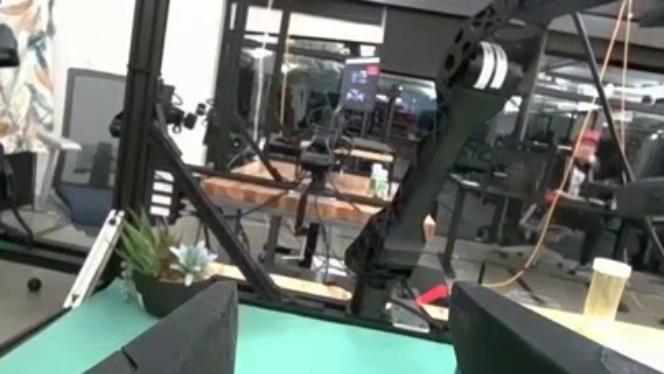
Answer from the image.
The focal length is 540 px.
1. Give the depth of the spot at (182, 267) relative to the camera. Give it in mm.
Close to 622 mm.
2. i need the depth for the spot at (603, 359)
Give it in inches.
About 2.8 in.
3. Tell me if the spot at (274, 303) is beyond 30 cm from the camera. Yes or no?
Yes.
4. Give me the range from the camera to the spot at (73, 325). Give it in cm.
Its depth is about 59.4 cm.
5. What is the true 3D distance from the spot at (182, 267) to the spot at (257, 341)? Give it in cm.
Around 13.7 cm.
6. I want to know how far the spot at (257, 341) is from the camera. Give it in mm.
Looks like 663 mm.
